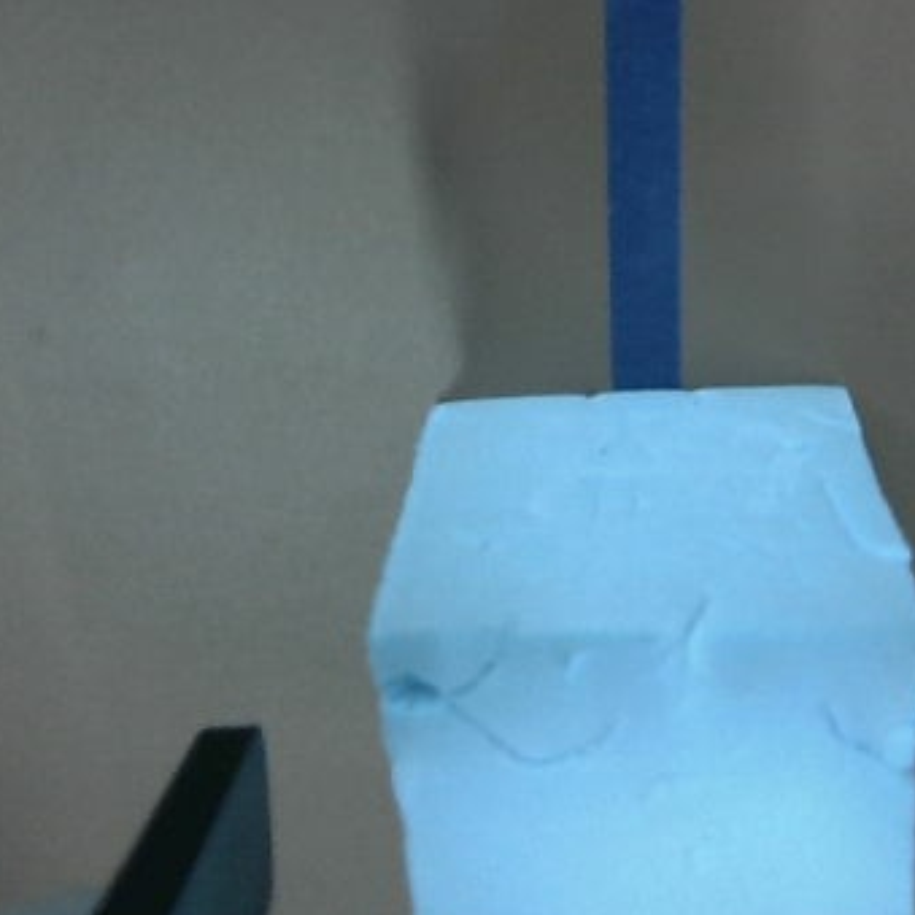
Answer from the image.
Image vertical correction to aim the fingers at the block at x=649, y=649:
Up.
